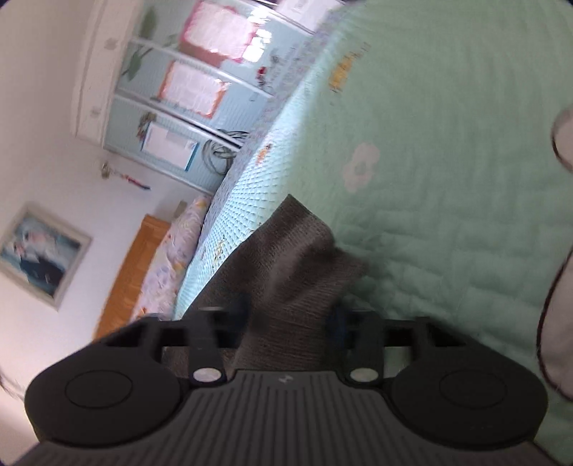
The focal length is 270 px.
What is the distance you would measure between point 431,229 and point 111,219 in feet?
8.846

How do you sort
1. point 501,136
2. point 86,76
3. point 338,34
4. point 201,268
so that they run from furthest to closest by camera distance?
point 86,76
point 201,268
point 338,34
point 501,136

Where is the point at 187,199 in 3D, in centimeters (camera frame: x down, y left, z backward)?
(-40.4, 115.8, -288.3)

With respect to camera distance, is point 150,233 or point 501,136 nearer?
point 501,136

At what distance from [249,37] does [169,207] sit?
1.889m

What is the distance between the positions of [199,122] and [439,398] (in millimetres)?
2845

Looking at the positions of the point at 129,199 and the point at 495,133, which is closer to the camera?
the point at 495,133

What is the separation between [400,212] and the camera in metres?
0.152

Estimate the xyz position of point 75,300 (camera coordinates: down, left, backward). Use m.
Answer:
(0.512, 1.680, -1.566)

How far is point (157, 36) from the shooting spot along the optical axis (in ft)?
5.679

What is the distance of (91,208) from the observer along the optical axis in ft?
6.775

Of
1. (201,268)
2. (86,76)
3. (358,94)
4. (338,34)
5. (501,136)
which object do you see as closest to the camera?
(501,136)

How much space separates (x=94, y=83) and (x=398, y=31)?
313.8cm

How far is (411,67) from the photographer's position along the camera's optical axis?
7.02 inches

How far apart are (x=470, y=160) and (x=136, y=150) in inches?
129.21

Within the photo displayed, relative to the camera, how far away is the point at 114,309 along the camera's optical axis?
163.0 cm

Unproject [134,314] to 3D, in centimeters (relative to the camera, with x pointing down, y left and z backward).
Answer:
(52.0, 101.6, -149.2)

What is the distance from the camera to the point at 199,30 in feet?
5.707

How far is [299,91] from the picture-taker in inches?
24.57

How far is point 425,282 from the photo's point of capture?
4.77 inches

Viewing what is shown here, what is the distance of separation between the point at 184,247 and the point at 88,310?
101.9cm

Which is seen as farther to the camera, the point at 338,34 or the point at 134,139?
the point at 134,139

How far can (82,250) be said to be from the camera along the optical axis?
180.8 cm
